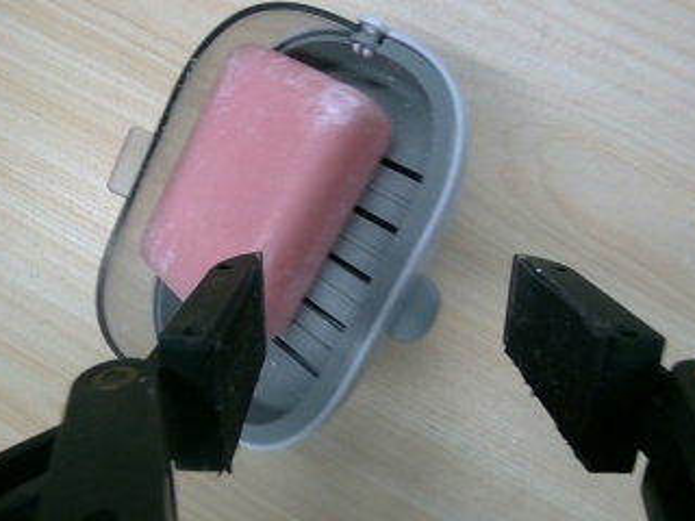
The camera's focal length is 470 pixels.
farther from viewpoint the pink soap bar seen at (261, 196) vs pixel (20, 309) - pixel (20, 309)
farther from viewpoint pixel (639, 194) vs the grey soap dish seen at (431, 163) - pixel (639, 194)
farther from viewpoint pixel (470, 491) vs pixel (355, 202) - pixel (470, 491)
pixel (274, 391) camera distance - 6.4 inches
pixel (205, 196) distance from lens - 6.2 inches
